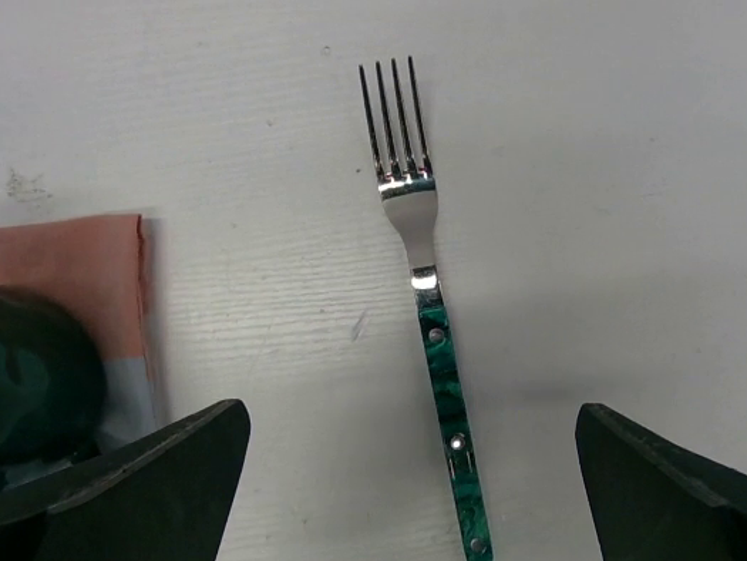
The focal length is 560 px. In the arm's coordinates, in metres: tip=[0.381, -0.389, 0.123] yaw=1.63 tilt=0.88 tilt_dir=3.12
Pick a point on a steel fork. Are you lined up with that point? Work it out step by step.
Steel fork: pixel (407, 192)
Spot straight below the gripper: (398, 388)
Gap right in the picture ≈ 0.003 m
Gap up in the picture ≈ 0.084 m
Picture right, in the arm's axes = (cos(yaw), sin(yaw)) = (cos(1.63), sin(1.63)) = (-0.059, 0.998)
Picture up, in the arm's axes = (-sin(yaw), cos(yaw)) = (-0.998, -0.059)
Move = gap right × picture right + gap up × picture up = 0.003 × (-0.059, 0.998) + 0.084 × (-0.998, -0.059) = (-0.084, -0.002) m
Target = tip + move = (0.381, -0.389) + (-0.084, -0.002) = (0.297, -0.391) m
Distance to move = √((-0.084)² + (-0.002)²) = 0.084 m
Lined up (within 0.02 m)? 0.084 ≥ 0.02, so no
